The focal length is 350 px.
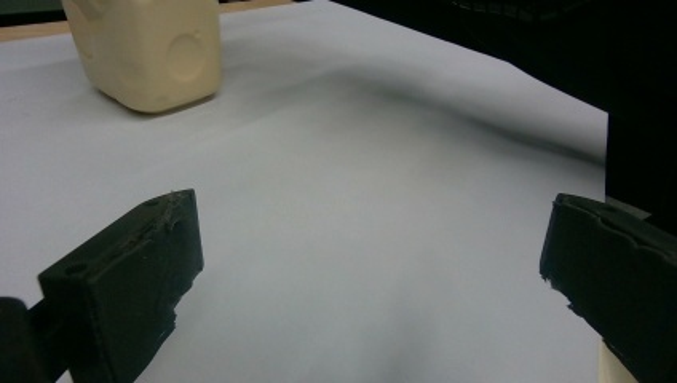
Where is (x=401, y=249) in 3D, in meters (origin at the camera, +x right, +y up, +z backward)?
(0.037, -0.034, -0.202)

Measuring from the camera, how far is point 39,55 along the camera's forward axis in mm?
304

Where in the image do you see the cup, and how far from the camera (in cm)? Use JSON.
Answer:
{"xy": [150, 53], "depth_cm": 22.8}

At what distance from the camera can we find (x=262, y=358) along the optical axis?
143 millimetres

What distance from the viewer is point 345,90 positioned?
0.35m

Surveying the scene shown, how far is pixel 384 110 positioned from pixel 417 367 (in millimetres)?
240

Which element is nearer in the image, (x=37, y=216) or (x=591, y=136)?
(x=37, y=216)

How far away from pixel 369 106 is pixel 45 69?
0.28 metres

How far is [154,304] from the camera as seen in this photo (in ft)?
0.22

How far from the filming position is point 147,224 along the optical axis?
0.07m

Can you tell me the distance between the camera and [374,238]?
205 millimetres

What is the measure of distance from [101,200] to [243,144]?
0.10m

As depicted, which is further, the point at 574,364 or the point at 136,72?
the point at 136,72

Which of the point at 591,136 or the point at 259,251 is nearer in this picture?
the point at 259,251

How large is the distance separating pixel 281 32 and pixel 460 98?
24.7 centimetres

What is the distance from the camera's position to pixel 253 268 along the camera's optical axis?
175mm

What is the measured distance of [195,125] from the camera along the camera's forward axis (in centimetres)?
26.3

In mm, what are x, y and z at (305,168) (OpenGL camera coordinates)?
(-23, 17, -245)
